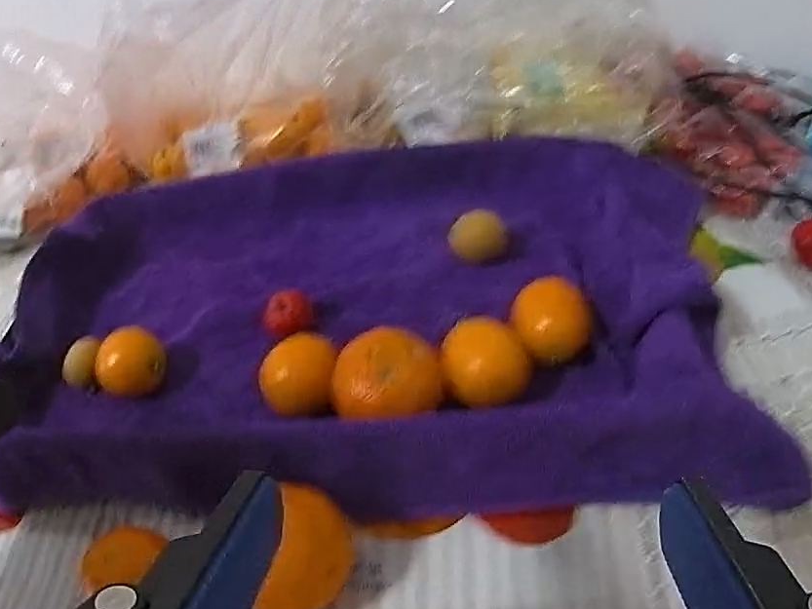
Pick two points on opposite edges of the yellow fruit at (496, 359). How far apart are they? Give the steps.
Real size ≈ 3.3 cm
Endpoints: (443, 367), (529, 355)
Size in the image = sqrt((529 - 443)^2 + (367 - 355)^2) = 87 px
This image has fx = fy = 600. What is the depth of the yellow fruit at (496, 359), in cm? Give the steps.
Distance from the camera = focal length * real size / size in the image = 600 * 3.3 / 87 = 22.8 cm
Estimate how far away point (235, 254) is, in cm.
33.3
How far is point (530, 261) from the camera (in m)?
0.302
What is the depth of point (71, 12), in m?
0.419
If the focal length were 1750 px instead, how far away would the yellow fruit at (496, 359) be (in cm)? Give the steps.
Distance from the camera = focal length * real size / size in the image = 1750 * 3.3 / 87 = 66.4 cm
